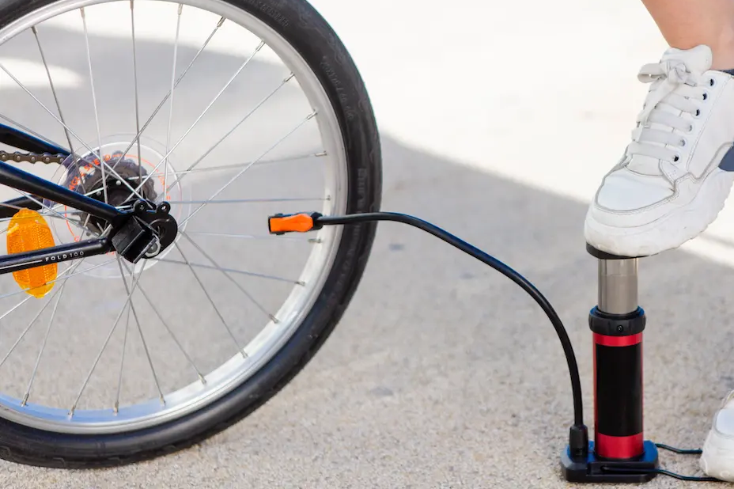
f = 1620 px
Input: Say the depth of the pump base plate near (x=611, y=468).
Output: 1.57m
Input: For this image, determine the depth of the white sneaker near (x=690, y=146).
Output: 1.53m
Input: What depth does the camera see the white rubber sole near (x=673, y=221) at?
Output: 1.52m
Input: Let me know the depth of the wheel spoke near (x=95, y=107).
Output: 1.46m
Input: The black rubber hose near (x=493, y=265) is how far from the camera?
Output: 1.55m
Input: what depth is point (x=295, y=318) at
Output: 1.71m
